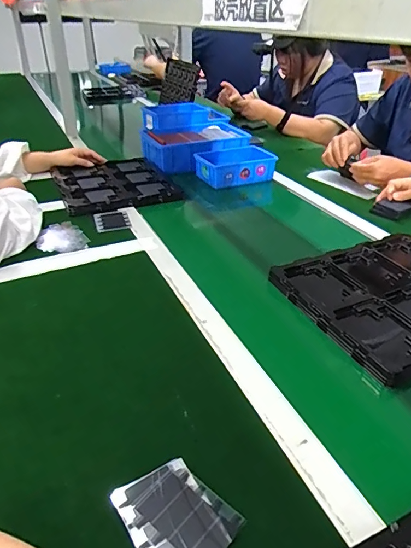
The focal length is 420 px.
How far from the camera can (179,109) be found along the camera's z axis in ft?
4.489

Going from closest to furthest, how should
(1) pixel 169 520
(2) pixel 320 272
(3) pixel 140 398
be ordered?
(1) pixel 169 520 < (3) pixel 140 398 < (2) pixel 320 272

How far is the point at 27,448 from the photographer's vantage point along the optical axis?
0.465m

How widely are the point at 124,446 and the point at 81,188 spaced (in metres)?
0.731

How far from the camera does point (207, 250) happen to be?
0.929 metres

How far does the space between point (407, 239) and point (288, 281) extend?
0.299m

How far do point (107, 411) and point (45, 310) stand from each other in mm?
228

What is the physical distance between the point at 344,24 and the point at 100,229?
2.135 ft

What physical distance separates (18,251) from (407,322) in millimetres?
684

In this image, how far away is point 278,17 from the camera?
39.3cm

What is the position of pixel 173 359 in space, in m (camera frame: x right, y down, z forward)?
(-0.043, 0.114, 0.564)

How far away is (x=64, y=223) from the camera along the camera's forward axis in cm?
89.6

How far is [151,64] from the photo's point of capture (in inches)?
93.93

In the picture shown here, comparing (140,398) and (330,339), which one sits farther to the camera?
(330,339)

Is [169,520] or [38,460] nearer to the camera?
[169,520]

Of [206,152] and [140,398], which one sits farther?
[206,152]

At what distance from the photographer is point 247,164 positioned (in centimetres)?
111.1

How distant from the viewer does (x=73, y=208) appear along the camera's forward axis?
0.944 meters

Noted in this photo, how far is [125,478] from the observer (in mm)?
422

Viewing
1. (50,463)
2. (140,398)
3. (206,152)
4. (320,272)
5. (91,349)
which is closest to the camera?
(50,463)

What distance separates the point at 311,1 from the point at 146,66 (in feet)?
7.545

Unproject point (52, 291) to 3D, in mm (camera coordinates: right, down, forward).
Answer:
(-253, 29, 698)

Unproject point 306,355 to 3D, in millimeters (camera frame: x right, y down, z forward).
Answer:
(157, 126, 656)
